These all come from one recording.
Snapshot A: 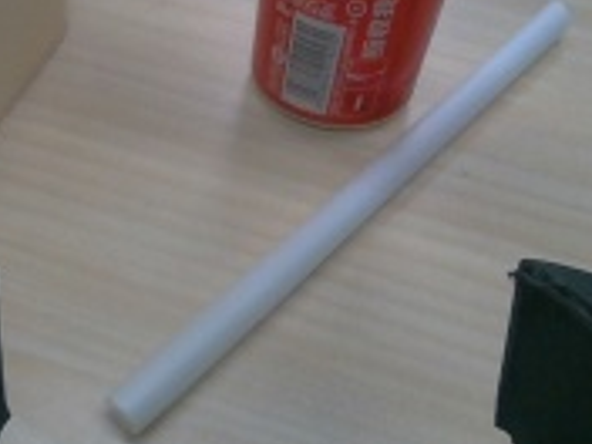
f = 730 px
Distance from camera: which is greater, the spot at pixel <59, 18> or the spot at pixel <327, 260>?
the spot at pixel <59, 18>

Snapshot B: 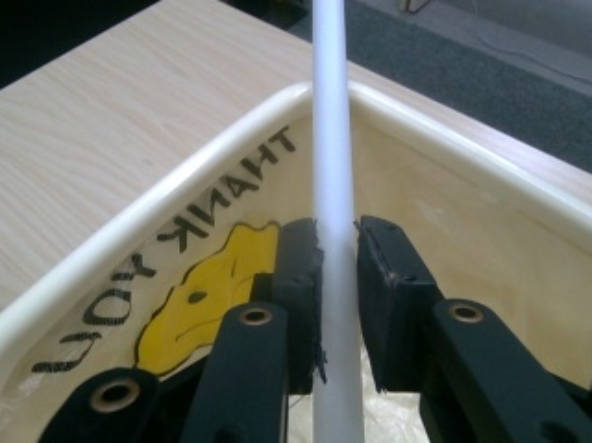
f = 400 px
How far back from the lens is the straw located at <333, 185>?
10.7 centimetres

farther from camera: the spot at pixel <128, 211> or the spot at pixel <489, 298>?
the spot at pixel <489, 298>

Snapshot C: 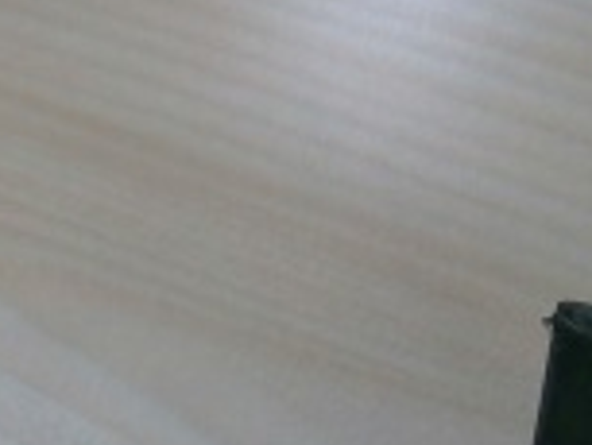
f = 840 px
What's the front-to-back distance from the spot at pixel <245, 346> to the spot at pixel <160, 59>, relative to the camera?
3.6 centimetres

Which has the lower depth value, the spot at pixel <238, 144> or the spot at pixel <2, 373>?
the spot at pixel <2, 373>

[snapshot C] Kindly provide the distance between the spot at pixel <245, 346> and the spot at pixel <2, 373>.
4.1 centimetres

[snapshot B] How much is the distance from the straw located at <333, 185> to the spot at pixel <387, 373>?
5.0 centimetres

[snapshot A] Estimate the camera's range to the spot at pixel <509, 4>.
31.0 centimetres

